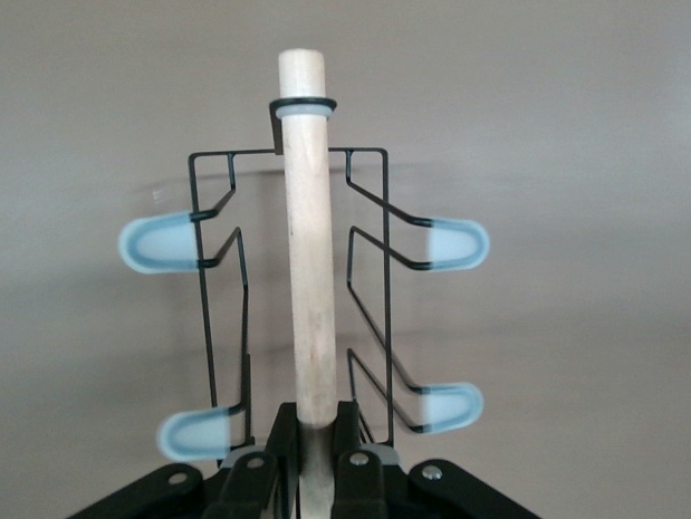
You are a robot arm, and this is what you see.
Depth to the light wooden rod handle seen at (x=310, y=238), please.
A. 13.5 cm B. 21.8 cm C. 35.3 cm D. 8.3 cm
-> A
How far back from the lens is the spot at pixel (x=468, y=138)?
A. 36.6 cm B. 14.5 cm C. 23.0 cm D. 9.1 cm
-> A
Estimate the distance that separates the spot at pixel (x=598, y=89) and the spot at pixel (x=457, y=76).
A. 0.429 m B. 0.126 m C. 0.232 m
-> B
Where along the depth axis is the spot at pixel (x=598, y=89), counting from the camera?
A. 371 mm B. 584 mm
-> A
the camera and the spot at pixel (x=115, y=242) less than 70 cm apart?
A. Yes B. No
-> A
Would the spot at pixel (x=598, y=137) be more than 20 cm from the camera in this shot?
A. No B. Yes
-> B
